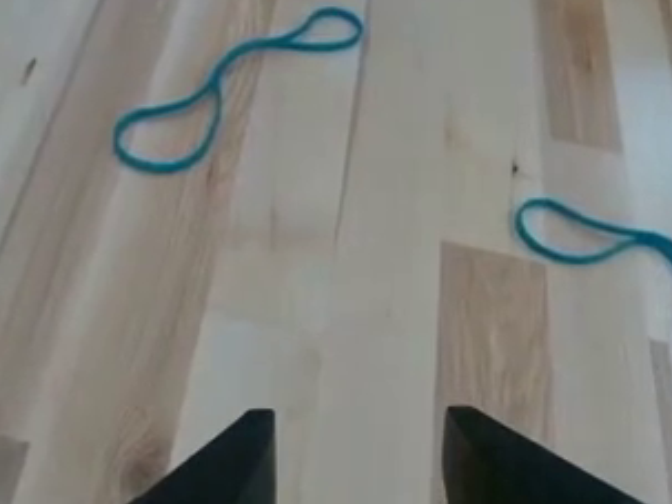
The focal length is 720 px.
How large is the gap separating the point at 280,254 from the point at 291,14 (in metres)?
0.140

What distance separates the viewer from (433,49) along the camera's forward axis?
36.7 cm

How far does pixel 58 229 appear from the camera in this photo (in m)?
0.263

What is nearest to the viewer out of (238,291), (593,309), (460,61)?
(238,291)

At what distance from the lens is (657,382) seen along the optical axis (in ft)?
0.935

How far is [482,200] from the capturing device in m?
0.318

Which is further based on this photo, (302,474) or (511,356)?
(511,356)

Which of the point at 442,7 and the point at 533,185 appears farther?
the point at 442,7

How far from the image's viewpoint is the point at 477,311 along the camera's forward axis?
285mm

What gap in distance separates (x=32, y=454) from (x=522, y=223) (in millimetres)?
216

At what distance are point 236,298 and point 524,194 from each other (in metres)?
0.142

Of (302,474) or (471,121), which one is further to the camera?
(471,121)

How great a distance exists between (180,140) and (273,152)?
0.039 meters

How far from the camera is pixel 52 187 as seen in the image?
27.2cm

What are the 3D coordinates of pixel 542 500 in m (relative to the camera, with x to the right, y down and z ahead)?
(0.021, 0.026, 0.074)

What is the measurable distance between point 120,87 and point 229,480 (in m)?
0.262

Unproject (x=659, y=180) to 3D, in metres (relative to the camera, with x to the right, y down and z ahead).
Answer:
(0.153, -0.033, 0.351)

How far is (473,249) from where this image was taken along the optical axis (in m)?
0.302

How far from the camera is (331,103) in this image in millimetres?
331

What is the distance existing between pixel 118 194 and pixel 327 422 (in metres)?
0.119

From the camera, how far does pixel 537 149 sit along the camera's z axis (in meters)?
0.344

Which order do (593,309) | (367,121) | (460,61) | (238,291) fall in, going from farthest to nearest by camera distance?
1. (460,61)
2. (367,121)
3. (593,309)
4. (238,291)

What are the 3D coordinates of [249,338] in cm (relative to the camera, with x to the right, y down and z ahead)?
(-3.1, 3.1, 25.6)
